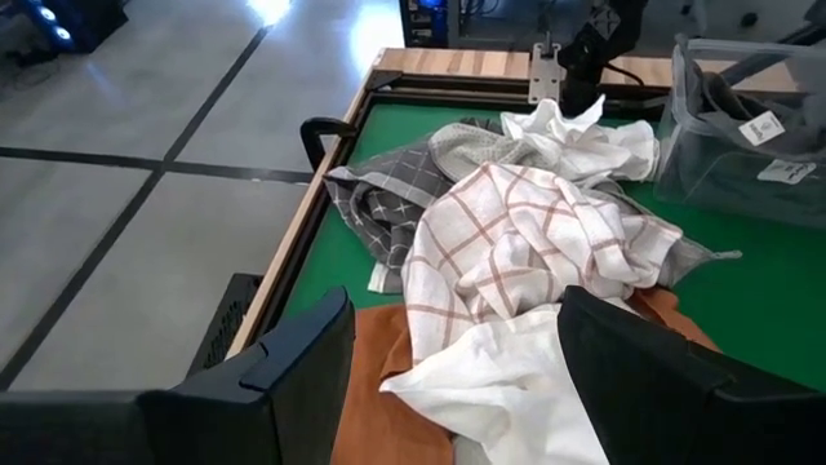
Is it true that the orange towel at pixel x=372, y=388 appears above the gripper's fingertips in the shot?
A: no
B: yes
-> A
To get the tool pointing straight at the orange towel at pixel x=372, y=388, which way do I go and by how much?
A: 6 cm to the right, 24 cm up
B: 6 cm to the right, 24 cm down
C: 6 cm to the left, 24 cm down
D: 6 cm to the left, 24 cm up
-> C
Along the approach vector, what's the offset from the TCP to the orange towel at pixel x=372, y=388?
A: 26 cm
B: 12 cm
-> A
